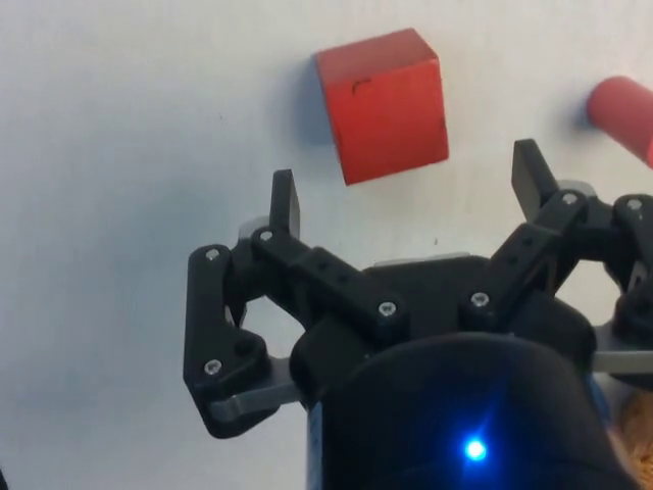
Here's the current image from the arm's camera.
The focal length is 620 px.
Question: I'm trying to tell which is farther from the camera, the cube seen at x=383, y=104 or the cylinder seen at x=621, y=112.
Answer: The cylinder.

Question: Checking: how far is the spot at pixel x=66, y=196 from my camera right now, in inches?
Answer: 13.0in.

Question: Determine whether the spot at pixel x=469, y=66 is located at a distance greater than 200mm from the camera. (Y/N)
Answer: Y.

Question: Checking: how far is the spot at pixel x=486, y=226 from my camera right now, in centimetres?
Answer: 36.8cm.

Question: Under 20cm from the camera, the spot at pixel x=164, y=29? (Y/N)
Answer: N.

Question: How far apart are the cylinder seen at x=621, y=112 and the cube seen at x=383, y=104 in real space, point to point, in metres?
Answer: 0.127m.

